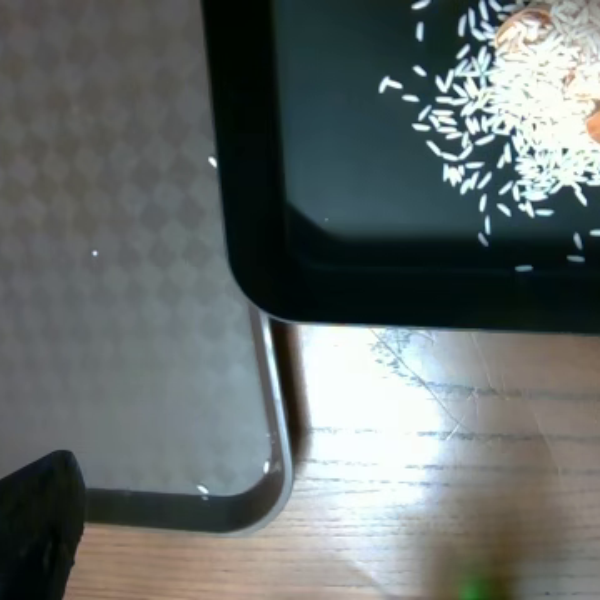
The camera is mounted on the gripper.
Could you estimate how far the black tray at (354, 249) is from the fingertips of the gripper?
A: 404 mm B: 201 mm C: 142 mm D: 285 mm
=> C
